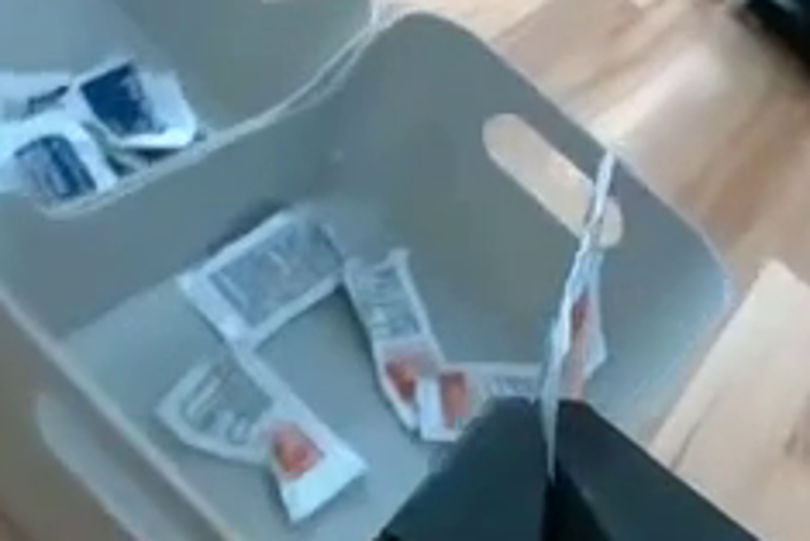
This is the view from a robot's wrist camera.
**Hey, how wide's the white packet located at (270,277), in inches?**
1.2 in

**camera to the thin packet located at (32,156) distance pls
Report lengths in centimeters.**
33.7 cm

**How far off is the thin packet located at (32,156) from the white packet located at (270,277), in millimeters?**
81 mm

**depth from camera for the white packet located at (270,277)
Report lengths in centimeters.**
35.9 cm

